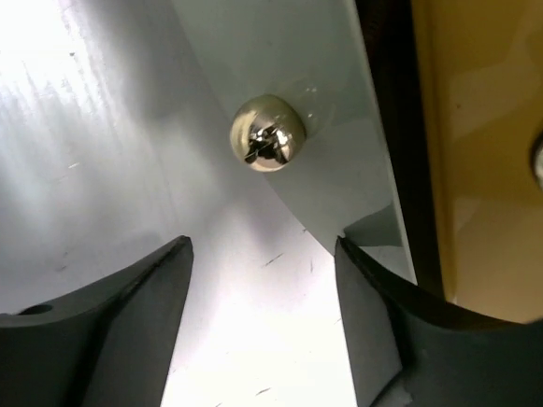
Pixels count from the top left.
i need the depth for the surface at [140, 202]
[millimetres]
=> 156 millimetres
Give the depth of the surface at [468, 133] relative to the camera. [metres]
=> 0.080 metres
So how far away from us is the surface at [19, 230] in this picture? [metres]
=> 0.130 metres
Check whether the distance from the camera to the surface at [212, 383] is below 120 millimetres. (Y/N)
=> N
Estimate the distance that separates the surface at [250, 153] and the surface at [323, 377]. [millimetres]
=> 267 millimetres
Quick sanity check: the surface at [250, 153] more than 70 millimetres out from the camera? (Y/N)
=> Y
